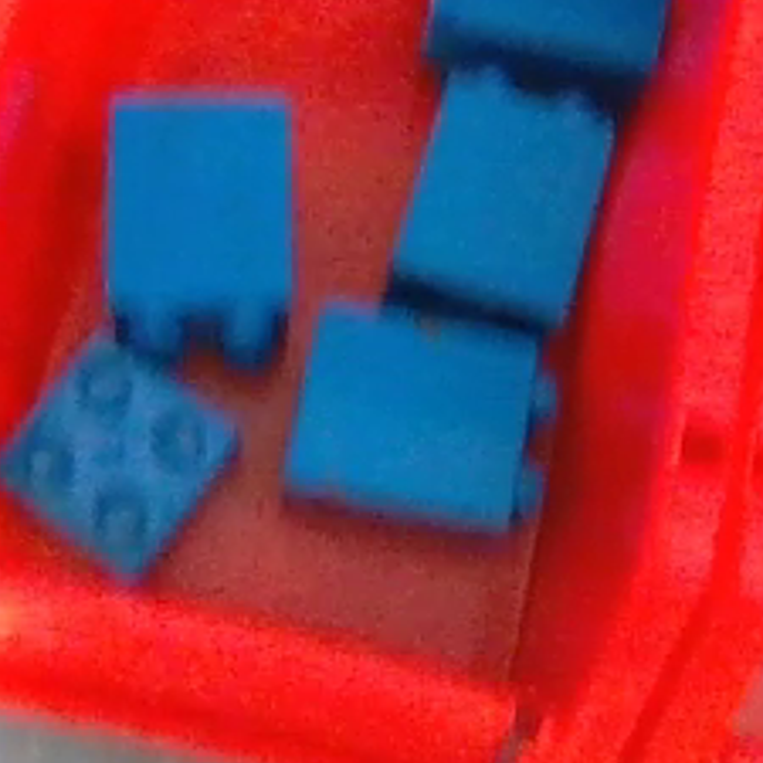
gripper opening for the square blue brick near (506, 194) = 3.2 centimeters
